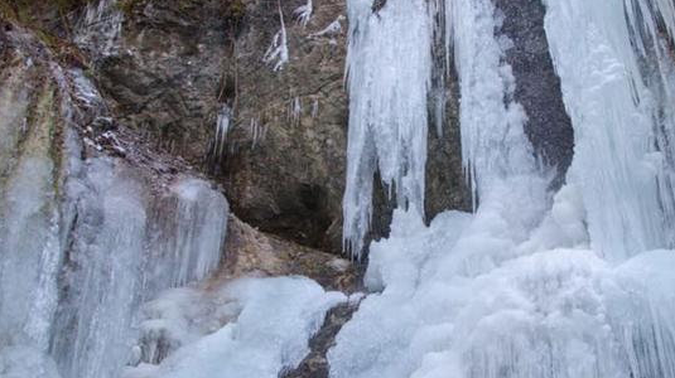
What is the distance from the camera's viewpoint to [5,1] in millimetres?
6308

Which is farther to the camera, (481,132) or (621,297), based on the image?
(481,132)

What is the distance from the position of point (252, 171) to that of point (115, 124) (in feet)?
4.39

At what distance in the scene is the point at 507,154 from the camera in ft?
17.4

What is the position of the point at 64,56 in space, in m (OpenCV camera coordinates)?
(-2.59, -1.28, 6.63)

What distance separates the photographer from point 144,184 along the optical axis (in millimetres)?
6068

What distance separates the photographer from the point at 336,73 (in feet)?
20.8

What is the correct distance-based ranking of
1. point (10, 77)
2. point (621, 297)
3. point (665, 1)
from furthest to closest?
point (10, 77)
point (665, 1)
point (621, 297)

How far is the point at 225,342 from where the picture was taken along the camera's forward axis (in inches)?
210

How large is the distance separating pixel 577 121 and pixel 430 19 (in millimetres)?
1897

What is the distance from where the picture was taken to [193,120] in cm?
677

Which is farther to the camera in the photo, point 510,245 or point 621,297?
point 510,245

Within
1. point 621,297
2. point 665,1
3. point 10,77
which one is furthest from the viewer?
point 10,77

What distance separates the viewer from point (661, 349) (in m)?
3.53

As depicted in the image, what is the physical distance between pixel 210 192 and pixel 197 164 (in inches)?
19.1

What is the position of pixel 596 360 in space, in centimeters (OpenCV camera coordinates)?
(149, 100, 371)

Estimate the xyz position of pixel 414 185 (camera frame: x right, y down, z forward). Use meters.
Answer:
(0.67, -0.03, 5.68)

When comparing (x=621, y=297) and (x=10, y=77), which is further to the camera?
(x=10, y=77)

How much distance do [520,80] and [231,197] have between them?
117 inches

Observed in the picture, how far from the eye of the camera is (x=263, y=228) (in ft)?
21.2

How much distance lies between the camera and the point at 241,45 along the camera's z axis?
6.94 meters

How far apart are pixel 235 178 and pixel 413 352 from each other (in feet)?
9.35

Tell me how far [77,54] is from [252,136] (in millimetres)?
1920
